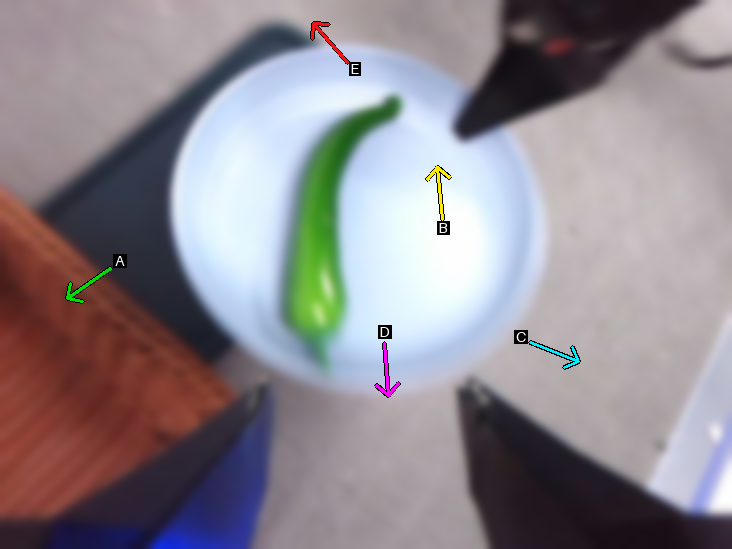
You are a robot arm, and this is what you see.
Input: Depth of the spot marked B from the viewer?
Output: 359 mm
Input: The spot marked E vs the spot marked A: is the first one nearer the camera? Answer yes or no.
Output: No
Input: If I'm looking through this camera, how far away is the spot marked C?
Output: 423 mm
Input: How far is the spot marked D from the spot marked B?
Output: 150 mm
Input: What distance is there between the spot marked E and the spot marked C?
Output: 355 mm
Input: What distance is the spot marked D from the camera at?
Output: 397 mm
